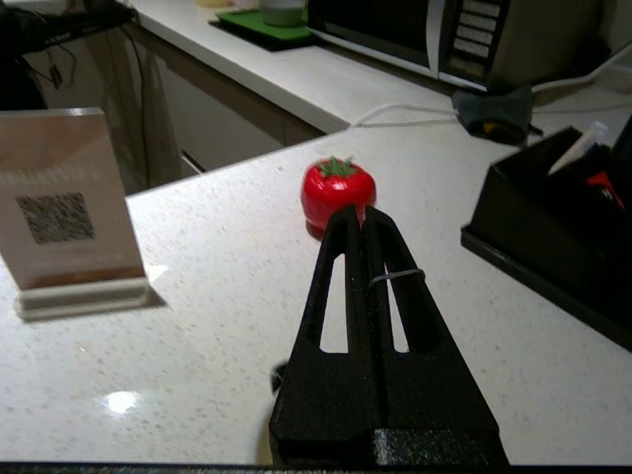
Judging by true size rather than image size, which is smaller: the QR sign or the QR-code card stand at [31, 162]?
The QR sign.
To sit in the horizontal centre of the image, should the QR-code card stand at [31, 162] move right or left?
Right.
